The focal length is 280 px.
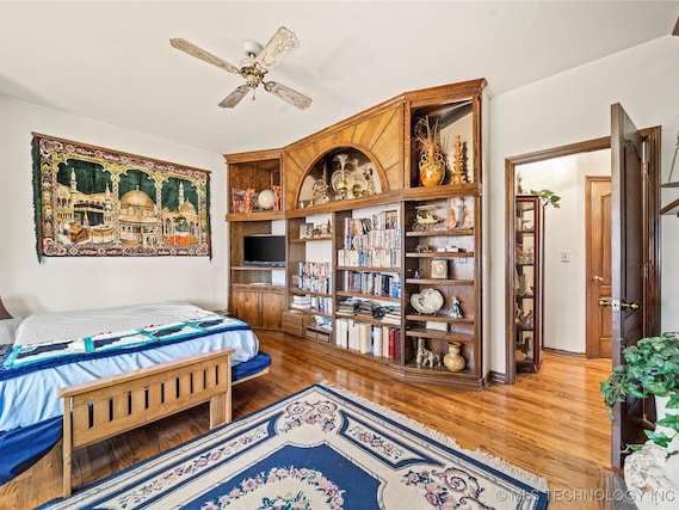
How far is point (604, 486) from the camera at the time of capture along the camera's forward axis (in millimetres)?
1509

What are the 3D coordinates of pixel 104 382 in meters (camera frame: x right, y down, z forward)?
(-1.29, 0.70, 1.52)

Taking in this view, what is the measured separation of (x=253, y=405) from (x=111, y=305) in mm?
2457

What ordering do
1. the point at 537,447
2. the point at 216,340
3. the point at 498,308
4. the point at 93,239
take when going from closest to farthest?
the point at 537,447
the point at 216,340
the point at 498,308
the point at 93,239

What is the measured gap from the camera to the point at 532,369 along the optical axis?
2948 mm

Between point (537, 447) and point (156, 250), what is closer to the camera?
point (537, 447)

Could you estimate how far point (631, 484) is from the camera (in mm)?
1231

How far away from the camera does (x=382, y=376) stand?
111 inches

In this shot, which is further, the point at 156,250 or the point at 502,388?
the point at 156,250

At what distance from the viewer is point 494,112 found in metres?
2.75

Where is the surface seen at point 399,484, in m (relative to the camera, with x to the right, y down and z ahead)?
(0.31, 1.20, 1.49)

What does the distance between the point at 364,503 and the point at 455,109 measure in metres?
3.19

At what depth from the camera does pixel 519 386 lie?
264 centimetres

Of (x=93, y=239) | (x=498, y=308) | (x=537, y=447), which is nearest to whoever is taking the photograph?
(x=537, y=447)

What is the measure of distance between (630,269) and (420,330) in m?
1.57

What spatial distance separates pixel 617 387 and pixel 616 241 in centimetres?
73

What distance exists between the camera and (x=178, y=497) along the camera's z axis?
1386mm

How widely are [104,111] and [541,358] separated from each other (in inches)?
219

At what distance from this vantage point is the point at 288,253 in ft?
13.0

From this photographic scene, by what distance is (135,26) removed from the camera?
188 cm

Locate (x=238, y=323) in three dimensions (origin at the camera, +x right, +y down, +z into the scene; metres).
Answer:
(-0.90, 0.60, 2.48)

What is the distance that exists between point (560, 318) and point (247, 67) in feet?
13.6

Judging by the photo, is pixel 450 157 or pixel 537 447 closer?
pixel 537 447
